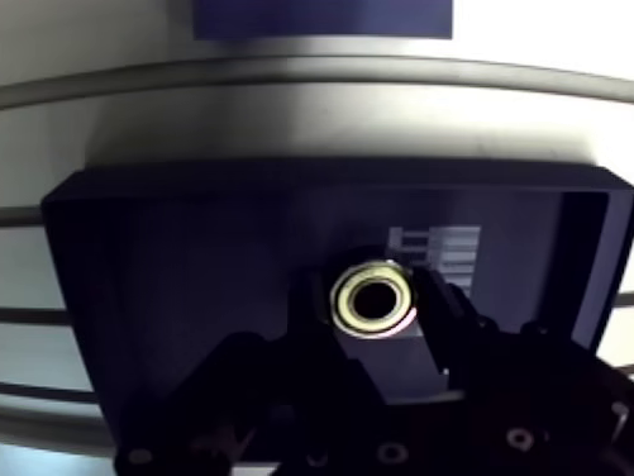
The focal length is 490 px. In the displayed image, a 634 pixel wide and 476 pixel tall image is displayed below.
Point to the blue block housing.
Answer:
(319, 15)

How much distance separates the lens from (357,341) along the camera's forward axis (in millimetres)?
199

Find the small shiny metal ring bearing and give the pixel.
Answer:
(344,303)

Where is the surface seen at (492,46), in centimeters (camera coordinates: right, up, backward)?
(6.3, 6.7, -15.4)

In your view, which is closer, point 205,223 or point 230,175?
point 230,175

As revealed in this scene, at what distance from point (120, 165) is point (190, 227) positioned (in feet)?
0.114

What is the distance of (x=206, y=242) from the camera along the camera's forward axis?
0.583 feet

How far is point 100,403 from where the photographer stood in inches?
6.89

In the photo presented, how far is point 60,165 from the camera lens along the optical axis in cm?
16.5

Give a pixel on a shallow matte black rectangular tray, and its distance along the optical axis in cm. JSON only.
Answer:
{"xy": [136, 279], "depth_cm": 18.3}

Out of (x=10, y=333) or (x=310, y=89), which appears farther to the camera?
(x=10, y=333)

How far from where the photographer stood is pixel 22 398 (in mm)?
218

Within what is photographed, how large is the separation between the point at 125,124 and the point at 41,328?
10.9cm

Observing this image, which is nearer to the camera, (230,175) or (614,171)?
(230,175)

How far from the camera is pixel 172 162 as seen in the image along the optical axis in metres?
0.165

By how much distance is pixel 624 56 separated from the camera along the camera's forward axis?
0.155 meters

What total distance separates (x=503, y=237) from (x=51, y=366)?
214mm

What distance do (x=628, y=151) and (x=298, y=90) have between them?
140 millimetres

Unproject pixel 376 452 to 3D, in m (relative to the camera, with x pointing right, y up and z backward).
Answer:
(0.011, -0.038, -0.081)

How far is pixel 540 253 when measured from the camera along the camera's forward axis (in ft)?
0.607
